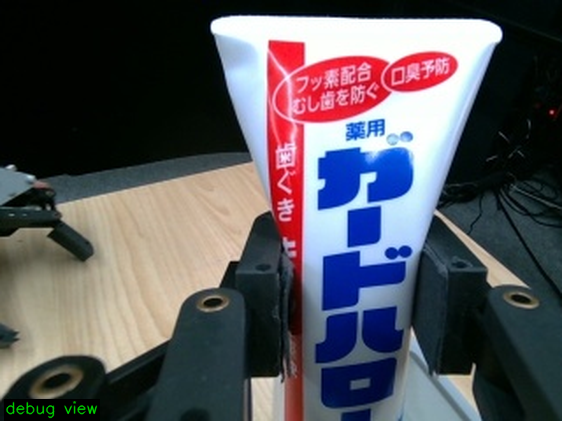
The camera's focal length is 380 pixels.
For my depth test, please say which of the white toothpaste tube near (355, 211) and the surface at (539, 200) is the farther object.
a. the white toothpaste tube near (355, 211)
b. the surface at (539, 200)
b
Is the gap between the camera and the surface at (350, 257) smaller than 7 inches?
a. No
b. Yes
b
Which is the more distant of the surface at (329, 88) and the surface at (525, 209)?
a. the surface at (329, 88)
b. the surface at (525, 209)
b
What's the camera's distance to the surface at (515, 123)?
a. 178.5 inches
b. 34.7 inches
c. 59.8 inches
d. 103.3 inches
c
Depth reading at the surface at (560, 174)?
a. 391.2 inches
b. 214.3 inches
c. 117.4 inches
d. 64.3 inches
d
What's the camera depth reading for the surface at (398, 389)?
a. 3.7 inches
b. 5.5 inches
a
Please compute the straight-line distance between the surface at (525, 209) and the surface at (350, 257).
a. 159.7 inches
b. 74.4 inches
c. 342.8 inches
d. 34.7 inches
b
